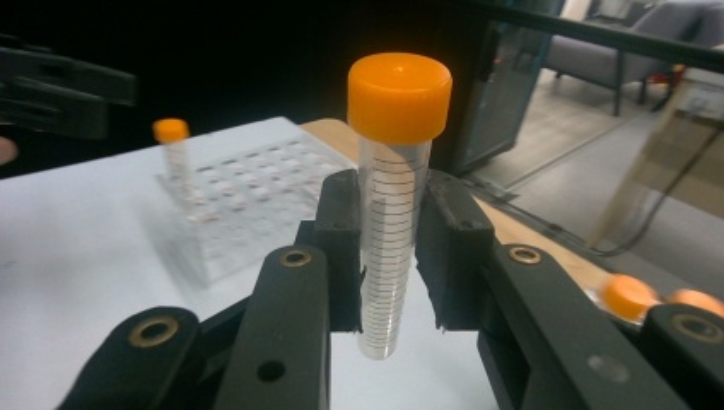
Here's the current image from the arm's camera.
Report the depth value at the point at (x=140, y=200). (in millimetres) 403 mm
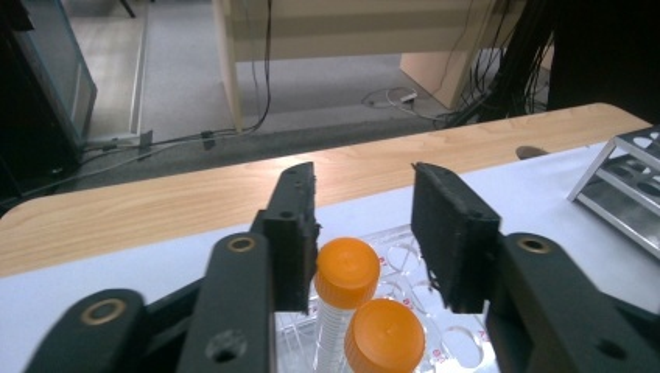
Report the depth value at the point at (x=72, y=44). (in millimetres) 1391 mm
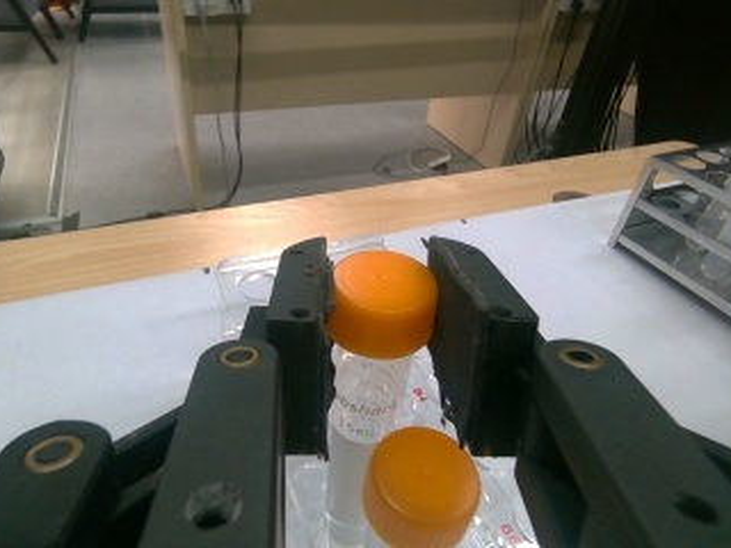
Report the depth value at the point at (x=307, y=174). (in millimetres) 1865 mm
